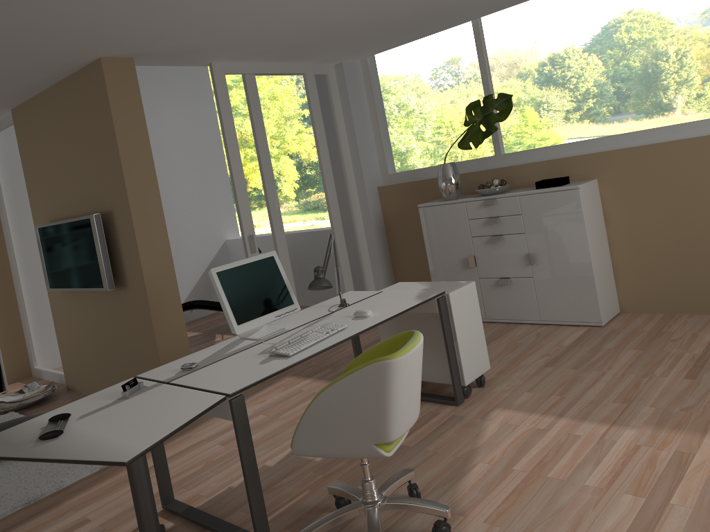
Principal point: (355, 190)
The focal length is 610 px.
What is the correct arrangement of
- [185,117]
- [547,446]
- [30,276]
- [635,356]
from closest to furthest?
[547,446], [635,356], [30,276], [185,117]

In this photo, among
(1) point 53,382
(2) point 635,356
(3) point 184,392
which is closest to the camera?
(3) point 184,392

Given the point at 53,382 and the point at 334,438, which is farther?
the point at 53,382

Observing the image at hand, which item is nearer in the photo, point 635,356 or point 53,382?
point 635,356

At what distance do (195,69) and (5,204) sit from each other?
121 inches

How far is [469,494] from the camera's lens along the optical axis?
2.71 metres

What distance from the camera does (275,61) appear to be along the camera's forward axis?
5.61 meters

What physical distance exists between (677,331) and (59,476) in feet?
13.5

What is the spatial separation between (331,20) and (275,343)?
2.44 meters

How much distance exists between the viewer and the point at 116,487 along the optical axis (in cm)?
343

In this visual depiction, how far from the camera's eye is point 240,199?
5.19 meters

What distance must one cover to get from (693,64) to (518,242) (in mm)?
1826

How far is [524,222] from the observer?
4.92 m

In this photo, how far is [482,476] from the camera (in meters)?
2.84

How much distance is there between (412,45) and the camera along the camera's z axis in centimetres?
598

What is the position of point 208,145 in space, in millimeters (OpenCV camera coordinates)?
(-1999, -621, 8319)

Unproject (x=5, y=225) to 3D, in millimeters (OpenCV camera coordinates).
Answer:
(-3613, 360, 6302)

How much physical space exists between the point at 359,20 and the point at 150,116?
408cm

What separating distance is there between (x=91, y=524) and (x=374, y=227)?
3800 mm

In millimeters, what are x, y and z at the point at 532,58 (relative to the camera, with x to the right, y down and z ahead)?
(1512, -1124, 5188)

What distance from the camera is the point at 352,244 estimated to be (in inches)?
245

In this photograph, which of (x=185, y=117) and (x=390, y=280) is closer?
(x=390, y=280)

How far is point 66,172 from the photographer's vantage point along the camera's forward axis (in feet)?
16.3
